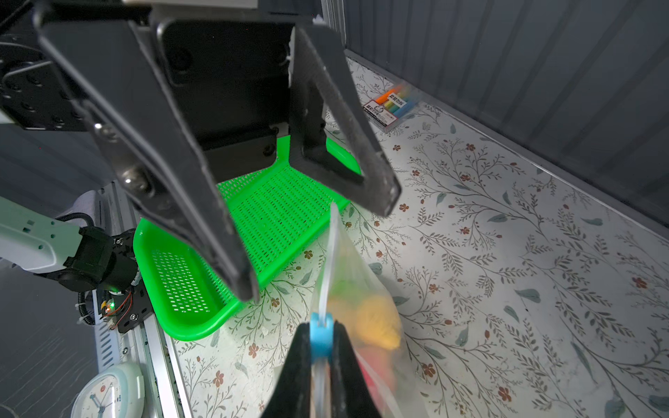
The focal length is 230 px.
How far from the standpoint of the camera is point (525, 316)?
335 mm

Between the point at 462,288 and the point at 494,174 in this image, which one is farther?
the point at 494,174

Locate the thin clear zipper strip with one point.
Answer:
(332, 246)

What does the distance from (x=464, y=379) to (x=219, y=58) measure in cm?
42.2

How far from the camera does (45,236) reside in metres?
0.332

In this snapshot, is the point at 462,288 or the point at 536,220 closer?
the point at 462,288

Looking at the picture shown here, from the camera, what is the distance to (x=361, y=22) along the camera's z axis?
0.667 metres

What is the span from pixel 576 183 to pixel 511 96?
0.184 meters

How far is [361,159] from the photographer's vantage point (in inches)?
3.55

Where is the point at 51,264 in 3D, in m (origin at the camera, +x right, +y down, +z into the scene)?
(-0.394, 0.083, 0.340)

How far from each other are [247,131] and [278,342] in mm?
353

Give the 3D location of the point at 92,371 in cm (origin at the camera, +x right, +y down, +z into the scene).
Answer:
(-40.1, 27.5, 41.0)

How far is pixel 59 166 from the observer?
55.8cm

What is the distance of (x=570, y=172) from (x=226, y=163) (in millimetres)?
610

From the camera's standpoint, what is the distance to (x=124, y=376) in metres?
0.360

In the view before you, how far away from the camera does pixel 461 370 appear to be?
320 millimetres

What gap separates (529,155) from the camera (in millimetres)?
453

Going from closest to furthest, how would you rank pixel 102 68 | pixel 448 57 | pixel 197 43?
pixel 102 68 → pixel 197 43 → pixel 448 57
